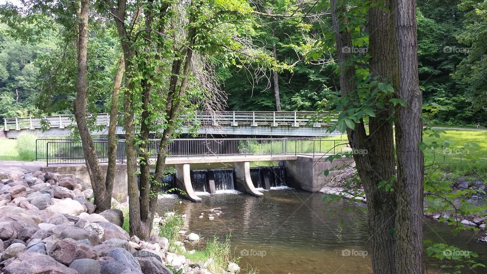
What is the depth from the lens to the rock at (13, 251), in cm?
473.8
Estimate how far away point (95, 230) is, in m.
6.422
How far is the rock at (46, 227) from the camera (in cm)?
612.9
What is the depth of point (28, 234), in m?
5.422
